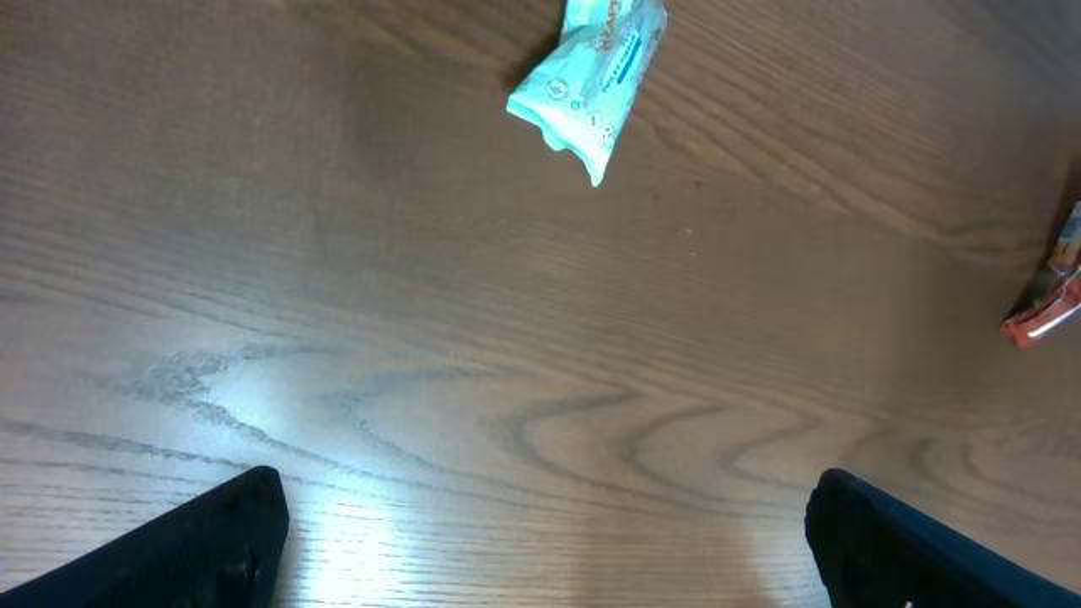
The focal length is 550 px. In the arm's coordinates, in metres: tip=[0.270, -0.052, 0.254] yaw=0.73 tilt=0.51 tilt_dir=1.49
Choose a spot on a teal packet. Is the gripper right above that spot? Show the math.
Teal packet: at (571, 98)
Where the gripper would land: (379, 313)
Error right in the image ≈ 0.112 m
Error up in the image ≈ 0.132 m
Image right, in the arm's axes = (cos(yaw), sin(yaw)) = (cos(0.73), sin(0.73)) = (0.745, 0.667)
Image up, in the arm's axes = (-sin(yaw), cos(yaw)) = (-0.667, 0.745)
Move = error right · image right + error up · image up = 0.112 · (0.745, 0.667) + 0.132 · (-0.667, 0.745) = (-0.005, 0.173) m
Target = tip + move = (0.270, -0.052) + (-0.005, 0.173) = (0.265, 0.121) m
Length of the move = √((-0.005)² + 0.173²) = 0.173 m
Lined up (within 0.02 m)? 0.173 ≥ 0.02, so no
